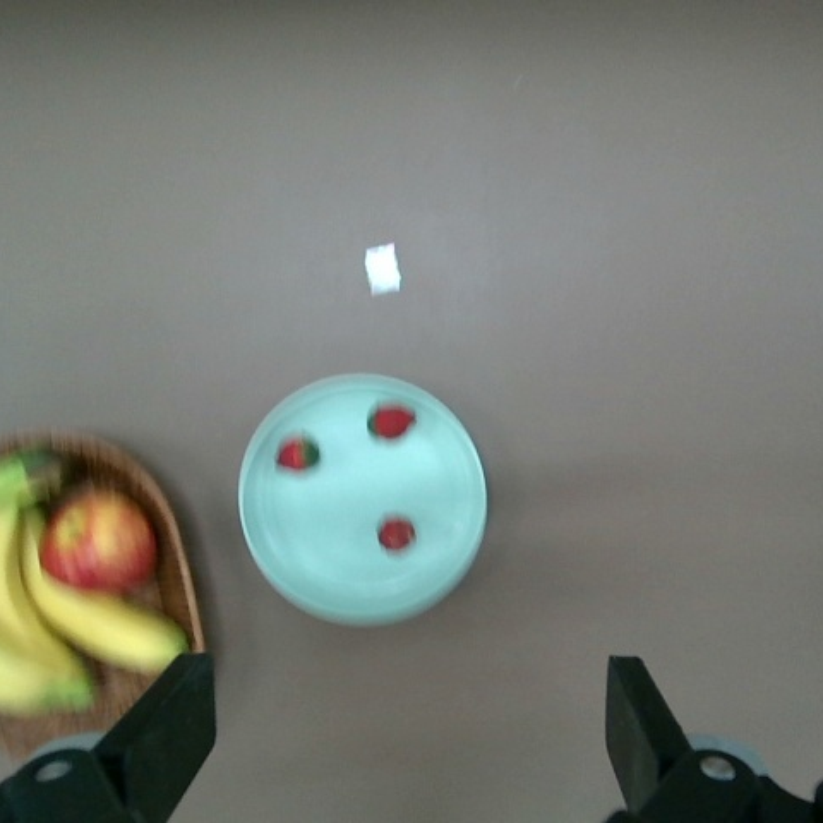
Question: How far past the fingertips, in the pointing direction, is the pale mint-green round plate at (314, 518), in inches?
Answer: Still 15.3 inches.

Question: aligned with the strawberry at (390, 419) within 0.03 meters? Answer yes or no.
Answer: no

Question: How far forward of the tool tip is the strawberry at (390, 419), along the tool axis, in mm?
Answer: 382 millimeters.

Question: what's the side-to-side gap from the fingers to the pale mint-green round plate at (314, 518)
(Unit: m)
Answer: 0.108 meters to the left, more or less.

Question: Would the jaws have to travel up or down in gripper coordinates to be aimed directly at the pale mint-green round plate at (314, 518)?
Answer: Shift down.

